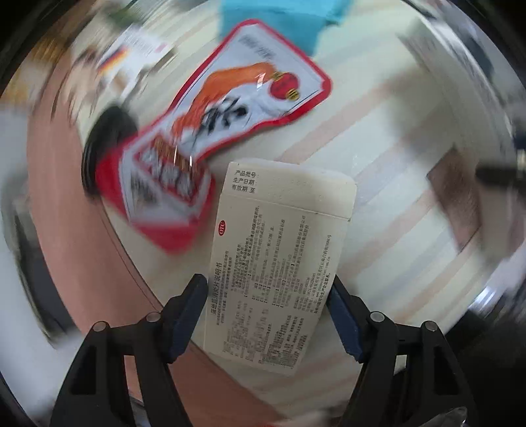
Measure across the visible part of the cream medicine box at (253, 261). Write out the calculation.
Real size ≈ 7.3 cm
Opposite edges: (210, 253), (334, 278)
Apparent size = √((334 - 210)² + (278 - 253)²) = 126 px
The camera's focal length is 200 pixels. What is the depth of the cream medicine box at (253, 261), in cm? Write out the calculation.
Depth = focal length × real size / apparent size = 200 × 7.3 / 126 = 11.6 cm
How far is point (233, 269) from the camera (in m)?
0.114
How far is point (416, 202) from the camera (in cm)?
11.2
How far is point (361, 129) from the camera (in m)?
0.116
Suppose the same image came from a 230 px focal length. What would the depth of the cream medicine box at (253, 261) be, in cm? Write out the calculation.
Depth = focal length × real size / apparent size = 230 × 7.3 / 126 = 13.3 cm
